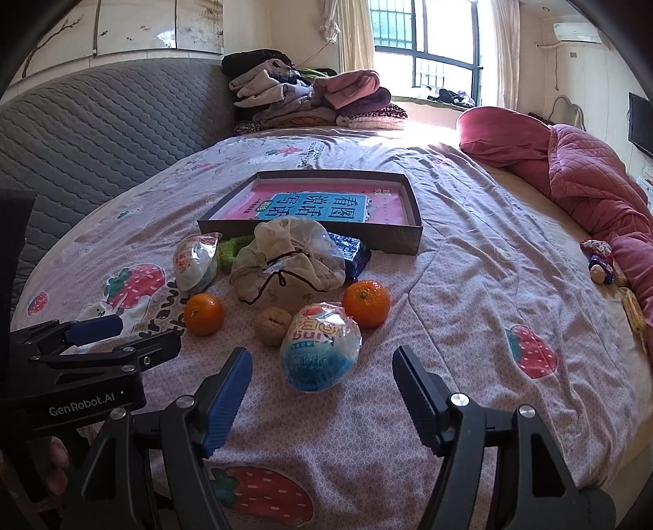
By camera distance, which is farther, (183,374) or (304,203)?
(304,203)

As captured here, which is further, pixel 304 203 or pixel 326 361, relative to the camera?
pixel 304 203

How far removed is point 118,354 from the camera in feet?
0.297

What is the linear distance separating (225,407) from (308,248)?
157 millimetres

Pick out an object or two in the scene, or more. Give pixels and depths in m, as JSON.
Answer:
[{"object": "blue wrapped egg", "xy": [320, 353], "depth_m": 0.144}, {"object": "blue packet", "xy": [351, 251], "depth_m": 0.247}, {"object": "drawstring bag", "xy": [286, 265], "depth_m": 0.193}, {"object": "walnut", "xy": [272, 322], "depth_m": 0.188}]

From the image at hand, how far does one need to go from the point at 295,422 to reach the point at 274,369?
1.84 inches

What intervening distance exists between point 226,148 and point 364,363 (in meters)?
0.925

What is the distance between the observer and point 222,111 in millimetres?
1073

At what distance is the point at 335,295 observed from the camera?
233 mm

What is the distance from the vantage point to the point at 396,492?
109 millimetres

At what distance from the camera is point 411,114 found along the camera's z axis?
7.234 ft

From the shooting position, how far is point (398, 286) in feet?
0.783

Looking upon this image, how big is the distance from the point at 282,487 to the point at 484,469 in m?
0.133

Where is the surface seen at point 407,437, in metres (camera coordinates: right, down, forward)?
(0.054, 0.099, 0.135)

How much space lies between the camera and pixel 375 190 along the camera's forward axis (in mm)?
429

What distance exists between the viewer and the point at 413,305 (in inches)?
8.70

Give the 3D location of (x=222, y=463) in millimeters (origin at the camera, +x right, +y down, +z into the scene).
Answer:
(-66, 116, 123)

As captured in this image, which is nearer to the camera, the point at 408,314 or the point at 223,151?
the point at 408,314
